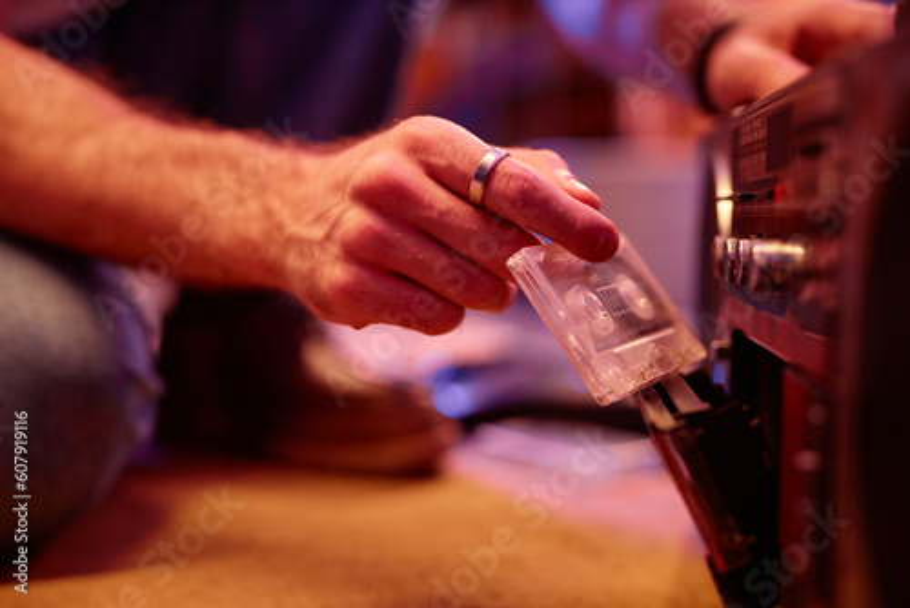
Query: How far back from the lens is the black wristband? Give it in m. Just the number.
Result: 0.563
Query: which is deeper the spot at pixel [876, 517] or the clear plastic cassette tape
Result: clear plastic cassette tape
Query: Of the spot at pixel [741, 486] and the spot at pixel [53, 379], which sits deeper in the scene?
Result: spot at pixel [53, 379]
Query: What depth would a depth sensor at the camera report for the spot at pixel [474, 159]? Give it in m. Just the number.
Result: 0.381
